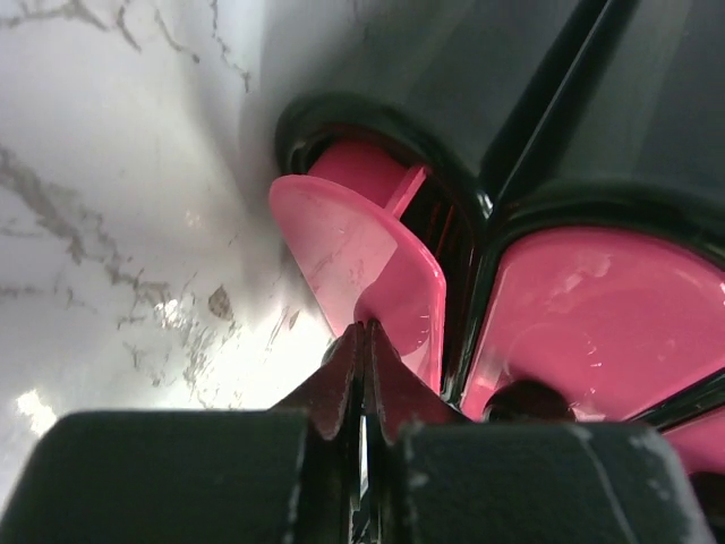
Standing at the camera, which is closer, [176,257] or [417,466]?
[417,466]

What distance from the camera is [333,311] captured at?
155mm

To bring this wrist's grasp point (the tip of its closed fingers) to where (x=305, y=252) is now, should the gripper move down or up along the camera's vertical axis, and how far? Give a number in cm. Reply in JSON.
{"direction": "up", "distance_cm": 2.5}

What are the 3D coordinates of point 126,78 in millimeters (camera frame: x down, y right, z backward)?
(-35, -43, -78)

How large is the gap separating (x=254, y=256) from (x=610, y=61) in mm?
108

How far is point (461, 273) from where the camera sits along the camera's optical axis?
116 mm

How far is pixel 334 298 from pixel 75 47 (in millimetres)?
96

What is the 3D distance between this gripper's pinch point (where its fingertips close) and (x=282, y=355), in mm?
47

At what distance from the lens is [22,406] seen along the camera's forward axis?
0.283ft

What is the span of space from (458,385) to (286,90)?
0.131 metres

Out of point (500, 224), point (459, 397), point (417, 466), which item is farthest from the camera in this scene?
point (459, 397)

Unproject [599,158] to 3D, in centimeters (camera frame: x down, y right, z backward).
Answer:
(-2.2, 4.4, -8.5)

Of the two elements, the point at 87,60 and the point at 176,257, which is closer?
the point at 87,60

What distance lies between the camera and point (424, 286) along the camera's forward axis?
11.0 cm

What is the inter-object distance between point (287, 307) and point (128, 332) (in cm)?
6.9

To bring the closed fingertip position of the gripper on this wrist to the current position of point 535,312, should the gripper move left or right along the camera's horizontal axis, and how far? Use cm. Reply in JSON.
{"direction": "right", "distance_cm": 4.3}

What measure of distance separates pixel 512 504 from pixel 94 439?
3.1cm

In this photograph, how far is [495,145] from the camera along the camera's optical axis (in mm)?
94

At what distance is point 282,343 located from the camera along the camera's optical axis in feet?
0.577

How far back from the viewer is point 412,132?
87mm

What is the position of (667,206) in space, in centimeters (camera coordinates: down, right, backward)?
(-1.1, 4.9, -7.2)

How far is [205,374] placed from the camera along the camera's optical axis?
5.39 inches

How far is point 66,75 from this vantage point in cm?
6.9

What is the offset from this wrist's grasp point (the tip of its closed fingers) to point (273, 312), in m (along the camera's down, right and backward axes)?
(-0.005, -0.032, -0.010)

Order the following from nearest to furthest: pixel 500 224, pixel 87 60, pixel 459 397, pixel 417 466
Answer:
pixel 417 466, pixel 87 60, pixel 500 224, pixel 459 397

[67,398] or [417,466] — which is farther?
[67,398]

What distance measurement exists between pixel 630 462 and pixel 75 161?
0.292ft
